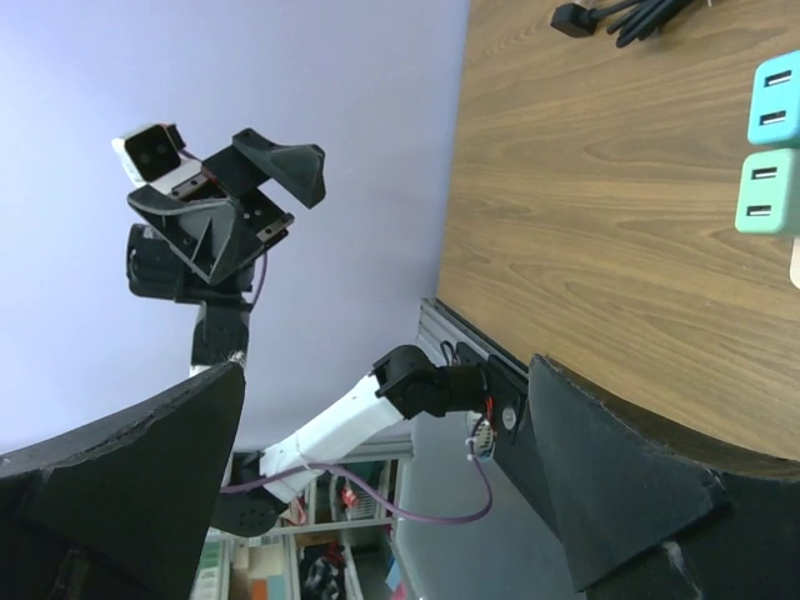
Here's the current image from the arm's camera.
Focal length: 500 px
Query: Fingertips to the blue plug near (x=775, y=100): how far?
A: 45cm
B: 23cm
Result: B
Query: How far must you still advance to be level with the green plug near (x=769, y=194)?
A: 20cm
B: 39cm
C: 6cm
D: 11cm
Result: D
Query: In this wrist-cam shot, is the green plug near (x=769, y=194) right of the fingers?
A: No
B: Yes
Result: B
